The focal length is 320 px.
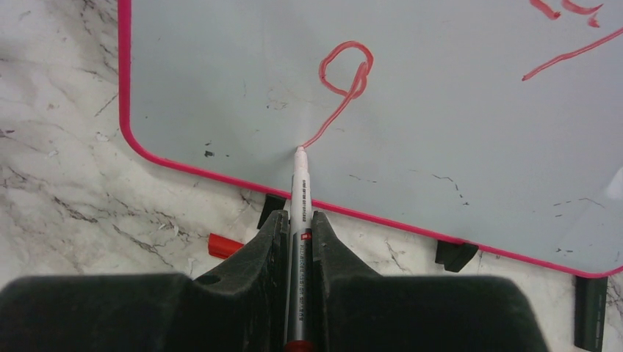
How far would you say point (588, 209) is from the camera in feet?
0.758

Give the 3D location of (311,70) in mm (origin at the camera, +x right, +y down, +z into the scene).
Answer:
(-1, -56, 164)

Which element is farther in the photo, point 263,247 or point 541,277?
point 541,277

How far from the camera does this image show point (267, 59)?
16.0 cm

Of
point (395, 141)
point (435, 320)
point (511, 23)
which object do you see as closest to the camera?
point (435, 320)

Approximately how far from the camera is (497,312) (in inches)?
1.36

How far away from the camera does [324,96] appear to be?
173 mm

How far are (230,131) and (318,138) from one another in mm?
52

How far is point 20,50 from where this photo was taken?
0.216 m

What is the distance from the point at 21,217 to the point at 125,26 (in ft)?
0.471

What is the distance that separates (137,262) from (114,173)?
63 mm

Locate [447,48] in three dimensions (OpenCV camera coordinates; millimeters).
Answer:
(67, -65, 157)

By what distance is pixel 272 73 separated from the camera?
16.5 centimetres

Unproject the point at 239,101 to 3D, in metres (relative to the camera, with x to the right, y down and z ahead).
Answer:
(-0.040, -0.043, 0.174)

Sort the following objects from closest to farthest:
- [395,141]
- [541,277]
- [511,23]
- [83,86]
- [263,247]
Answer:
[263,247] < [511,23] < [395,141] < [83,86] < [541,277]

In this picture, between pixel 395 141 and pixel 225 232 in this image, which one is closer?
pixel 395 141

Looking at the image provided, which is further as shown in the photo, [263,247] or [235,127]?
[235,127]

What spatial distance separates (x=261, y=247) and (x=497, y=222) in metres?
0.207

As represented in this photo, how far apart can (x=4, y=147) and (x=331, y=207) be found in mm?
217

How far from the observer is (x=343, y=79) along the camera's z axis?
167 mm

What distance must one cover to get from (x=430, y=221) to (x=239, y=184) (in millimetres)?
142

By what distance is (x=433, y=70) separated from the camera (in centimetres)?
16.4

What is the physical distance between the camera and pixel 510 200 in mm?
225
